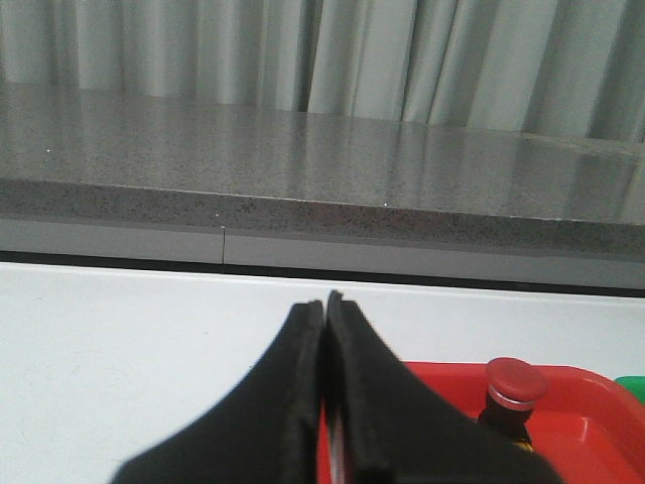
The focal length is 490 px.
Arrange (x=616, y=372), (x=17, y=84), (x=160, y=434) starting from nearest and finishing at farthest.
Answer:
(x=160, y=434) < (x=616, y=372) < (x=17, y=84)

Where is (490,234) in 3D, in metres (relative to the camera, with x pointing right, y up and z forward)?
(0.194, -0.017, 0.576)

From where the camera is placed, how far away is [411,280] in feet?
1.987

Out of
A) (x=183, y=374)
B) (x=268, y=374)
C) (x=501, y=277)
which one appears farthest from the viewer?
(x=501, y=277)

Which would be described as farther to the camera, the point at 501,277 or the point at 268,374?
the point at 501,277

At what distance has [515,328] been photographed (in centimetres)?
52.2

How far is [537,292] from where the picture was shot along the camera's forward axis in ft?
1.979

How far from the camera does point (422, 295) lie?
0.569 meters

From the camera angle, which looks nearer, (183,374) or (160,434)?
(160,434)

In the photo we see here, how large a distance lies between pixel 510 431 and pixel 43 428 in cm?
31.2

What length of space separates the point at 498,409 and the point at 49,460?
288 mm

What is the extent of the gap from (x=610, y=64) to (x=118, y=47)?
1.123m

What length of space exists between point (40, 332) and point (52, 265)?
5.36 inches

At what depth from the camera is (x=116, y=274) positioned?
1.800 ft

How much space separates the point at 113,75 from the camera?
1051mm

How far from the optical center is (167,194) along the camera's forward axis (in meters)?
0.533

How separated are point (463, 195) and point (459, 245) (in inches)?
3.17

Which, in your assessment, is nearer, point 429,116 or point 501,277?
point 501,277

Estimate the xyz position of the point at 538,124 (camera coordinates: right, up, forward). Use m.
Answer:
(0.553, 0.244, 1.277)

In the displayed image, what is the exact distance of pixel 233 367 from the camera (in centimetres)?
42.0

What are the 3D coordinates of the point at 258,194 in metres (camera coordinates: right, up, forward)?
(-0.072, 0.028, 0.552)

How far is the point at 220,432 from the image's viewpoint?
67 millimetres

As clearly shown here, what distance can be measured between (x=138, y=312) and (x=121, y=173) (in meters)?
0.172
